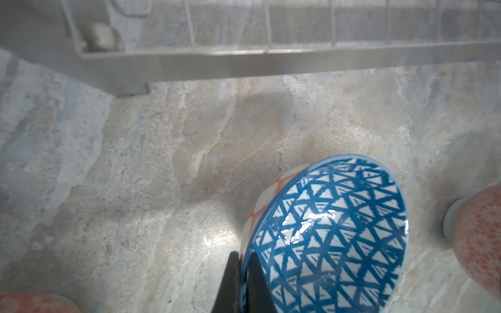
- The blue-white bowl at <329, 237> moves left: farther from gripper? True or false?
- False.
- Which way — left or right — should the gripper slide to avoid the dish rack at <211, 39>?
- Right.
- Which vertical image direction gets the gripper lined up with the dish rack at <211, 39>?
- Up.
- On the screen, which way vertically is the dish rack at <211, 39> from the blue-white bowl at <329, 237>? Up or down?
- Up.
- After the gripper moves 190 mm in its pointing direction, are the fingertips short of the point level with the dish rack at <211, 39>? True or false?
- False.
